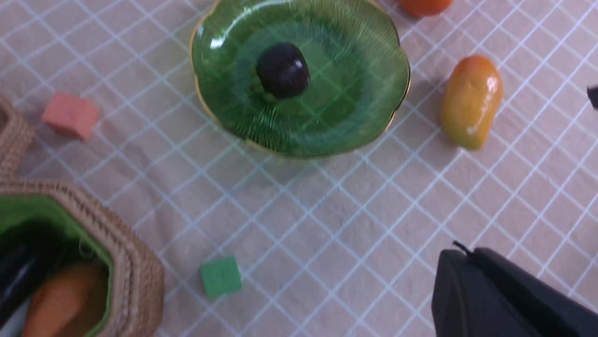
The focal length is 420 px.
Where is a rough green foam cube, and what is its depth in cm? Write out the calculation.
Location: (221, 277)
Edges: (203, 281), (238, 272)
Apparent size = √((238 - 203)² + (281 - 272)²) = 36 px
Physical size ≈ 3.3 cm
Distance from the camera = focal length · physical size / apparent size = 420 · 3.3 / 36 = 38.5 cm
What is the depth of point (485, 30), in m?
0.575
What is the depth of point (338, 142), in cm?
47.9
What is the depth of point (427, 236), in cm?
47.4
